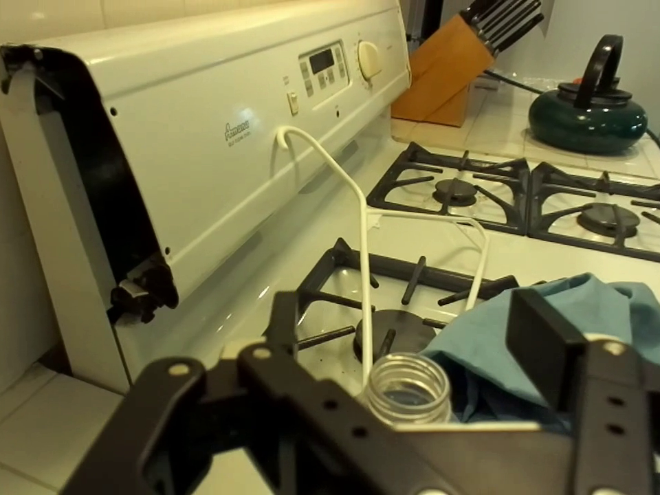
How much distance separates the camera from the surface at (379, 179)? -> approx. 0.874 m
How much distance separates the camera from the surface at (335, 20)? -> approx. 0.629 m
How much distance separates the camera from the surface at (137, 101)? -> approx. 0.313 m
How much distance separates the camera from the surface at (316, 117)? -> approx. 0.566 m
